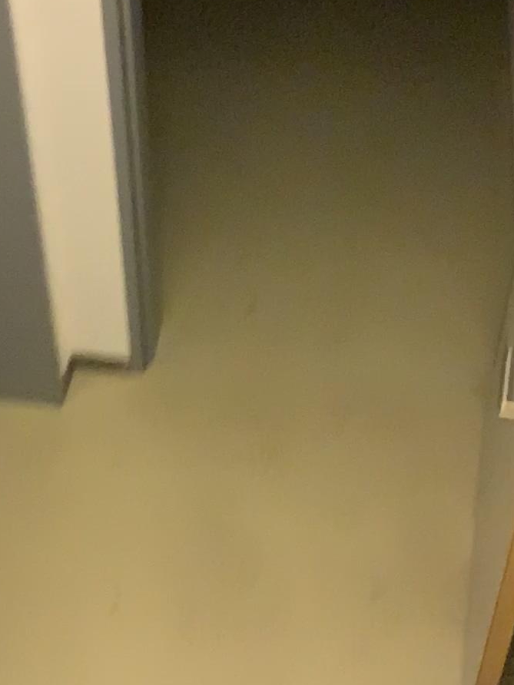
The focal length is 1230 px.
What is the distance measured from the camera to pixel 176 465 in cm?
308

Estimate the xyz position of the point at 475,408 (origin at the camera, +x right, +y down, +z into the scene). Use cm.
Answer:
(56, 17, 321)

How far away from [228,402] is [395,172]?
107 centimetres

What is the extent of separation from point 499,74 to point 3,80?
7.39 feet

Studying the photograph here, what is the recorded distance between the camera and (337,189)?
3805 millimetres

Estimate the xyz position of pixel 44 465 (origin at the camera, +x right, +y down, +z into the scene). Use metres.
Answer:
(-0.53, 0.30, 3.08)

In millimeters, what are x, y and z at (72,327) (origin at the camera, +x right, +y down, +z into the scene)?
(-465, -38, 3112)

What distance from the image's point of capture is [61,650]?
2.72 meters

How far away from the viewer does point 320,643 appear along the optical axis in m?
2.75

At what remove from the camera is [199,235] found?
3653mm

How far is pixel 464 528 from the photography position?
9.61 ft

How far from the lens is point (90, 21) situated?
2530 millimetres

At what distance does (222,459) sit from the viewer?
3098mm

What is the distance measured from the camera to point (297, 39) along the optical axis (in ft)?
14.4
